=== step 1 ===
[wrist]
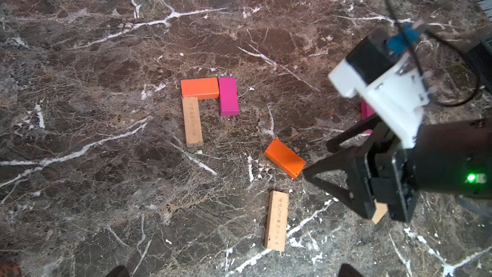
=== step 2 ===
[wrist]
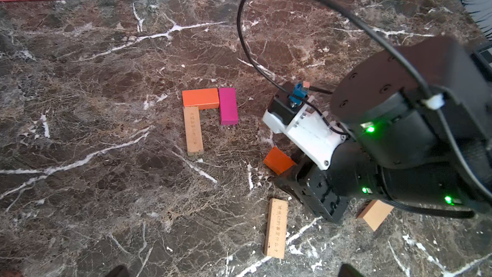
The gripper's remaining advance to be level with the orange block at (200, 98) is 29.4 cm.
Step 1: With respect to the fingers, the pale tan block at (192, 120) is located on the left.
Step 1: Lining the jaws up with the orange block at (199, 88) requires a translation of 5.1 cm to the left and 2.4 cm up.
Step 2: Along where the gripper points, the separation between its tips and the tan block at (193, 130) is 25.3 cm.
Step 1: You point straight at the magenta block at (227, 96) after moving 0.6 cm to the left and 1.2 cm up.
